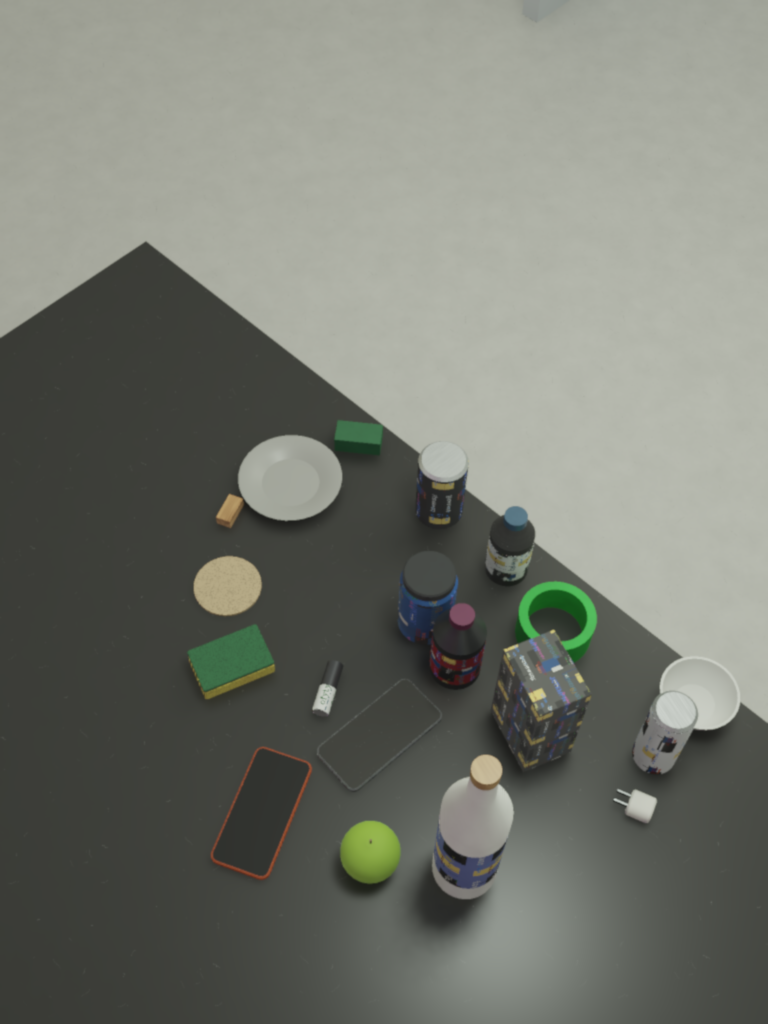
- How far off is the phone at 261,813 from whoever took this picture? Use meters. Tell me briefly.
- 1.50 m, roughly.
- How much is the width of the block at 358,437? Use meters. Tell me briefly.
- Approximately 0.04 m.
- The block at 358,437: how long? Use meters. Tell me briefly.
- 0.07 m end to end.
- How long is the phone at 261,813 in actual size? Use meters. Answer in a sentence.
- I'd say 0.15 m.
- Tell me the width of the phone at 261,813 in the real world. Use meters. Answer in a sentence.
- That'd be about 0.07 m.
